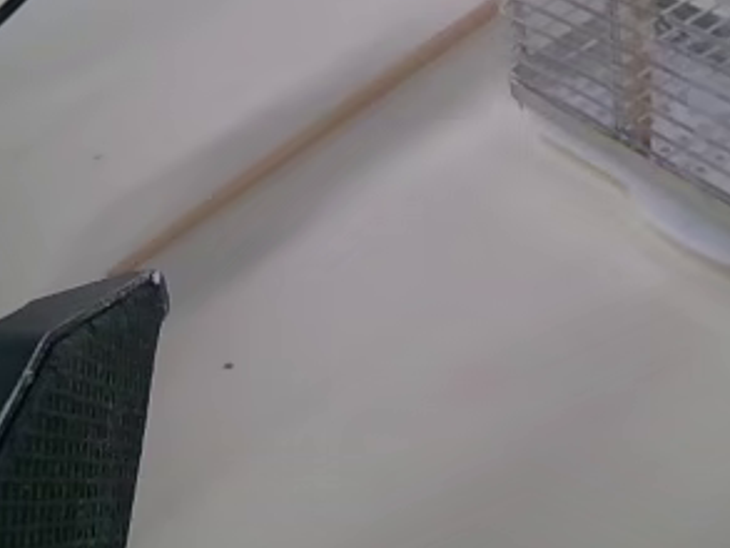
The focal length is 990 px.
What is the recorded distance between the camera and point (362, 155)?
1.401 feet

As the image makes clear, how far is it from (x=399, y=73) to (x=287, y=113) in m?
0.056

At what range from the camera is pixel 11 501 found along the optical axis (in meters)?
0.065

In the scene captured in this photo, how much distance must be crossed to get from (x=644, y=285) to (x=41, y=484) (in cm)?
30.0

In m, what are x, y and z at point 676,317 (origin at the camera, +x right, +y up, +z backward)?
(0.104, -0.014, -0.331)

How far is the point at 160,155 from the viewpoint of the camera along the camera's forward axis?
456mm

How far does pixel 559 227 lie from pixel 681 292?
0.179 ft

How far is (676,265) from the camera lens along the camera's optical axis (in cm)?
34.6

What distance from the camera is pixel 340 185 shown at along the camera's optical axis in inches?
16.38

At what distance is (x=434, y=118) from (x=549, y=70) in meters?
0.058

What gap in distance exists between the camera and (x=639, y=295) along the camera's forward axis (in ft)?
1.120

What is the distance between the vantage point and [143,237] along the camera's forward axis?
1.372 ft

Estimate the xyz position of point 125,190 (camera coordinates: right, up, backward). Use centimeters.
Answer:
(-10.8, 3.8, -44.4)

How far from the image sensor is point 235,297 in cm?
38.2

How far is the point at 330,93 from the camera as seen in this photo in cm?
46.6

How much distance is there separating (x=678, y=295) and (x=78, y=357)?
29.0cm

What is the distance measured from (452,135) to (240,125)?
0.104m

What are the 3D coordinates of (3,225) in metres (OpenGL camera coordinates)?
(-0.164, 0.022, -0.444)
